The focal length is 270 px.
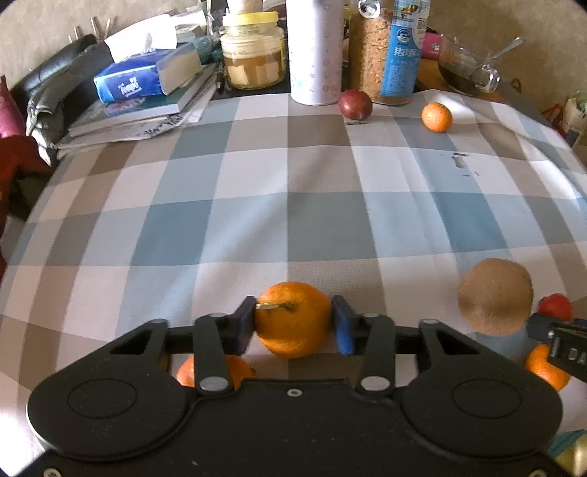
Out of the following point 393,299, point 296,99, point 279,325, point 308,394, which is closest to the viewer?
point 308,394

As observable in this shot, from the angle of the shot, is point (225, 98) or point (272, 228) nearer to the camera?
point (272, 228)

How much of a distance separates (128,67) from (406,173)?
1.322 ft

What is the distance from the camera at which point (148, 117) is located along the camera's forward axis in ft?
1.031

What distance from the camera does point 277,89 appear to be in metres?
0.336

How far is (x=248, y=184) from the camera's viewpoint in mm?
232

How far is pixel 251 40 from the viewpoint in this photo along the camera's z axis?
0.279m

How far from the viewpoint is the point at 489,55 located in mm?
236

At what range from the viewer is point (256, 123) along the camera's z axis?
28.9cm

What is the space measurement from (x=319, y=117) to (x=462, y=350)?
0.282m

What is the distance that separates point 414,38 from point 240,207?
0.268 m

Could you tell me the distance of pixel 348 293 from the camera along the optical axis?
173 millimetres

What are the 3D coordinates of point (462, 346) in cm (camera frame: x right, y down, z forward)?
(5.6, 3.6, 7.4)

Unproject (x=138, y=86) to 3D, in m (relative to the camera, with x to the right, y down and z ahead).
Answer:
(-0.232, -0.225, 0.307)

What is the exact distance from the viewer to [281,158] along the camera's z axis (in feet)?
0.823

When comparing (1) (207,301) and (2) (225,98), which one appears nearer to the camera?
(1) (207,301)

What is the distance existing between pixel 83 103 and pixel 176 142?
1.542 feet

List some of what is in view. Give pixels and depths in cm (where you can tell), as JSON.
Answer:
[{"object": "large orange", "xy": [295, 312], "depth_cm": 12.4}, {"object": "checked tablecloth", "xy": [294, 228], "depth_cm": 20.5}, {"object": "white canister", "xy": [316, 55], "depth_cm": 25.4}, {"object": "tissue box", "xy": [147, 77], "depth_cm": 29.3}, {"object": "glass bowl", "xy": [466, 70]}, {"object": "yellow-lidded jar", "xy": [253, 55], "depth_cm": 29.6}]
